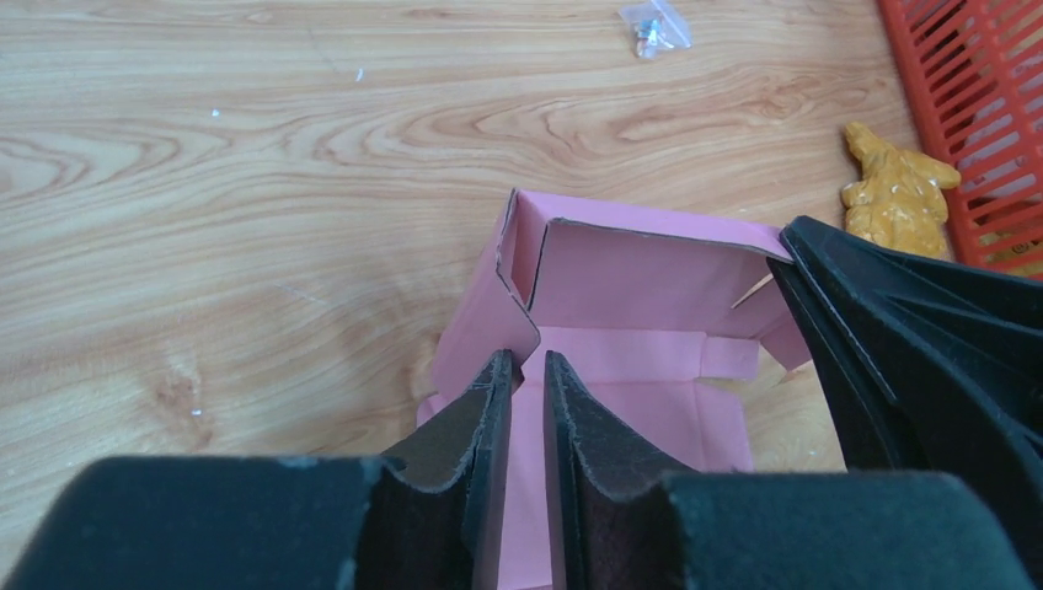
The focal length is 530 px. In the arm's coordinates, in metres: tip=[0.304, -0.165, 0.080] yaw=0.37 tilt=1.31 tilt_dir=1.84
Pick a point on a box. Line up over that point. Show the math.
Box: pixel (652, 277)
Spot straight below the gripper: (462, 410)
Offset right in the image: about 0.055 m
Offset up in the image: about 0.043 m
Image right, in the arm's axes = (cos(yaw), sin(yaw)) = (cos(0.37), sin(0.37)) = (0.932, 0.362)
Image up, in the arm's axes = (-sin(yaw), cos(yaw)) = (-0.362, 0.932)
Move = offset right * image right + offset up * image up = 0.055 * (0.932, 0.362) + 0.043 * (-0.362, 0.932) = (0.036, 0.060) m
Goal = tip + move = (0.304, -0.165) + (0.036, 0.060) = (0.340, -0.105) m
Distance to move = sqrt(0.036^2 + 0.060^2) = 0.070 m
Lined up to begin with (within 0.02 m)? 0.070 >= 0.02, so no
